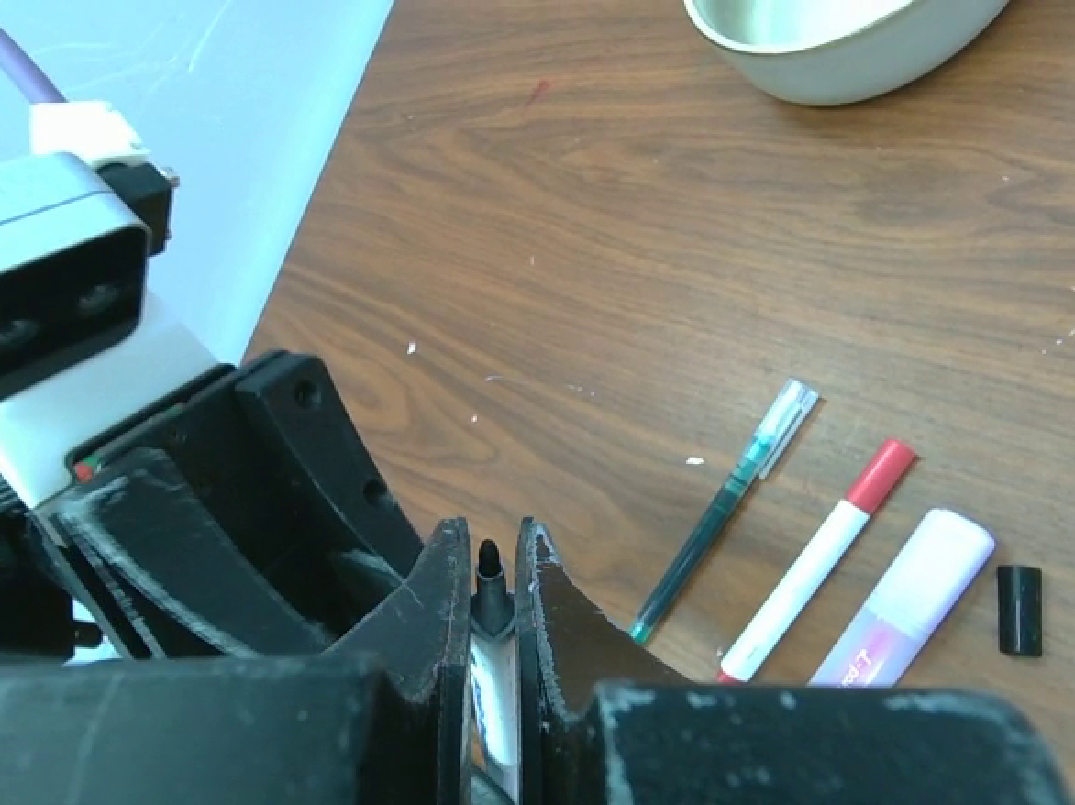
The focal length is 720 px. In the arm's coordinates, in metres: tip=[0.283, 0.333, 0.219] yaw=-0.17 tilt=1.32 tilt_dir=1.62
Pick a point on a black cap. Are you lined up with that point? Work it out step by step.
Black cap: at (1020, 582)
Where the gripper would land if lowered vertically: (819, 629)
Offset right in the picture ≈ 0.072 m
Offset up in the picture ≈ 0.008 m
Picture right, in the arm's axes = (cos(yaw), sin(yaw)) = (cos(-0.17), sin(-0.17)) = (0.986, -0.169)
Picture up, in the arm's axes = (-sin(yaw), cos(yaw)) = (0.169, 0.986)
Move = offset right × picture right + offset up × picture up = 0.072 × (0.986, -0.169) + 0.008 × (0.169, 0.986) = (0.072, -0.004) m
Goal = tip + move = (0.283, 0.333) + (0.072, -0.004) = (0.355, 0.329) m
Distance to move = √(0.072² + (-0.004)²) = 0.072 m
Lined up (within 0.02 m)? 0.072 ≥ 0.02, so no
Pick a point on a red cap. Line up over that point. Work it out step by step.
Red cap: at (894, 459)
Where the gripper would land if lowered vertically: (819, 629)
Offset right in the picture ≈ 0.041 m
Offset up in the picture ≈ 0.060 m
Picture right, in the arm's axes = (cos(yaw), sin(yaw)) = (cos(-0.17), sin(-0.17)) = (0.986, -0.169)
Picture up, in the arm's axes = (-sin(yaw), cos(yaw)) = (0.169, 0.986)
Move = offset right × picture right + offset up × picture up = 0.041 × (0.986, -0.169) + 0.060 × (0.169, 0.986) = (0.051, 0.052) m
Goal = tip + move = (0.283, 0.333) + (0.051, 0.052) = (0.334, 0.385) m
Distance to move = √(0.051² + 0.052²) = 0.073 m
Lined up before the move (within 0.02 m)? 0.073 ≥ 0.02, so no
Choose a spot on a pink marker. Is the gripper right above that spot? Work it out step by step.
Pink marker: at (947, 551)
Where the gripper would land if lowered vertically: (819, 629)
Offset right in the picture ≈ 0.053 m
Offset up in the picture ≈ 0.021 m
Picture right, in the arm's axes = (cos(yaw), sin(yaw)) = (cos(-0.17), sin(-0.17)) = (0.986, -0.169)
Picture up, in the arm's axes = (-sin(yaw), cos(yaw)) = (0.169, 0.986)
Move = offset right × picture right + offset up × picture up = 0.053 × (0.986, -0.169) + 0.021 × (0.169, 0.986) = (0.056, 0.012) m
Goal = tip + move = (0.283, 0.333) + (0.056, 0.012) = (0.339, 0.345) m
Distance to move = √(0.056² + 0.012²) = 0.057 m
Lined up (within 0.02 m)? 0.057 ≥ 0.02, so no
